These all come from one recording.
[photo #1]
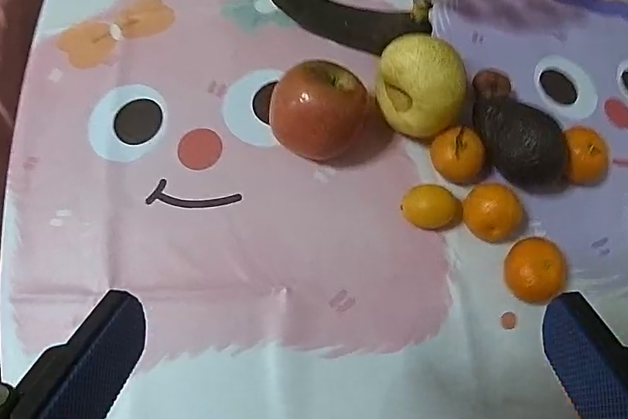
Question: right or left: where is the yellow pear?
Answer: right

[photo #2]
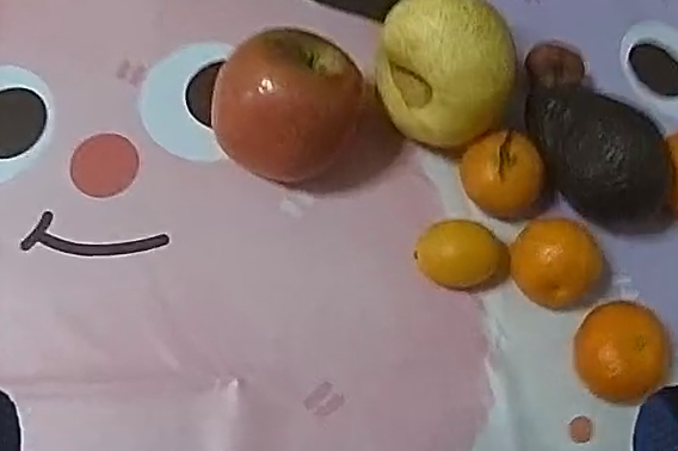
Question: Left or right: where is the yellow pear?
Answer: right

